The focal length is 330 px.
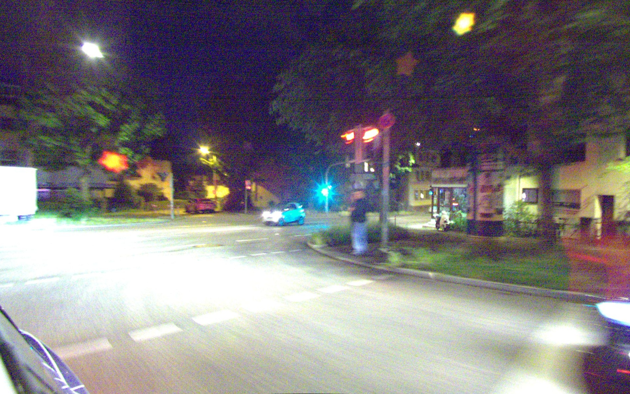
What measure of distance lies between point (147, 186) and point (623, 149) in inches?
2030

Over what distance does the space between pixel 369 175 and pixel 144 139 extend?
27411 mm

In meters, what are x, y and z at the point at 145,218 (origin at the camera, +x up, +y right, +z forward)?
(-1.40, -10.54, 20.93)

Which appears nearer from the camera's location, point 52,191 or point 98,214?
point 98,214

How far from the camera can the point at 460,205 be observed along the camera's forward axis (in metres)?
22.8

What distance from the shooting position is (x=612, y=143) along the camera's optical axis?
1351cm

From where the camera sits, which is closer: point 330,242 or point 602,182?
point 330,242

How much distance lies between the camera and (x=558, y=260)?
5377 millimetres

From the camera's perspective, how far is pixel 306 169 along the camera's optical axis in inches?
1538

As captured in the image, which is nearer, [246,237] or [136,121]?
[246,237]

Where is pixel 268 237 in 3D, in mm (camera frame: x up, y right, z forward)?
(-1706, -1758, 13845)

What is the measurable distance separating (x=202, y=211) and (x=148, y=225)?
13.9 metres

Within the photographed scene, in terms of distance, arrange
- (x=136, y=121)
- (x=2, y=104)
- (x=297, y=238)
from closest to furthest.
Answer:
(x=297, y=238) → (x=136, y=121) → (x=2, y=104)

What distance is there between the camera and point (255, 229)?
1696 centimetres

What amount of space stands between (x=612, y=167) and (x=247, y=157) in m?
34.3

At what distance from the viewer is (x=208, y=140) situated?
3974cm

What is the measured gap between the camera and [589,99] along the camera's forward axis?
8.26 metres

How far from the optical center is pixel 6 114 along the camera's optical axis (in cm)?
2628

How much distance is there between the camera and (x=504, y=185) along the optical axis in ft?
41.3

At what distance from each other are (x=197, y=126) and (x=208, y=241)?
3277cm

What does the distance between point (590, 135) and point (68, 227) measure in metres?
20.1

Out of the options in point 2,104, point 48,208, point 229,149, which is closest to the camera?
point 48,208

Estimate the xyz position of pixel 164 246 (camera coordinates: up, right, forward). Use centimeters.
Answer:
(-160, -473, 1062)
